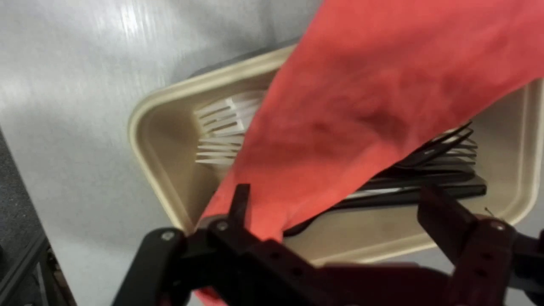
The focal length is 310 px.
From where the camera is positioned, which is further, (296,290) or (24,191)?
(24,191)

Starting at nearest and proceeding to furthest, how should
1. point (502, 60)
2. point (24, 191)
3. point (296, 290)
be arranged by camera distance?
point (296, 290) < point (502, 60) < point (24, 191)

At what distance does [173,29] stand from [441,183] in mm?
211

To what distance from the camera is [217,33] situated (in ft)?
0.615

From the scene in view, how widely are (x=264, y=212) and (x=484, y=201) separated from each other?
168 mm

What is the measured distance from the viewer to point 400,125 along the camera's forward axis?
17.1 centimetres

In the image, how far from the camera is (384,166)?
7.19 inches

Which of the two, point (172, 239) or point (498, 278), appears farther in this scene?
point (172, 239)

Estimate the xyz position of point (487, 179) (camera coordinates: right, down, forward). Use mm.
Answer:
(157, 19, 229)

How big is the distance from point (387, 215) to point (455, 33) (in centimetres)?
13.9

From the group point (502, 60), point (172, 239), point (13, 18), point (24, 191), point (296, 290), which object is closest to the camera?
point (296, 290)

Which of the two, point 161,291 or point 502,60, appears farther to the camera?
point 502,60

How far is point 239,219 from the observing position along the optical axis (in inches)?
4.93

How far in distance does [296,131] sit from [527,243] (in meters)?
0.103

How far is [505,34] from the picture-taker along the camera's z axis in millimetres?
143

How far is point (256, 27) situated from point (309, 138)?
3.05 inches

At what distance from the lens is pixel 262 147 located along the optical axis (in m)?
0.160

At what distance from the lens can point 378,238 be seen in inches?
8.87

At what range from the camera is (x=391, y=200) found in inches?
9.18

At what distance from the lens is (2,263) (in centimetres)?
111.9

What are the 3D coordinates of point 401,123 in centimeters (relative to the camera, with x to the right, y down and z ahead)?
(7.0, -1.6, 17.0)

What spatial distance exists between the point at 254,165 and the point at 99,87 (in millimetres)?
115

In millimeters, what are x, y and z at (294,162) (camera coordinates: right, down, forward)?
(12, 5, 170)
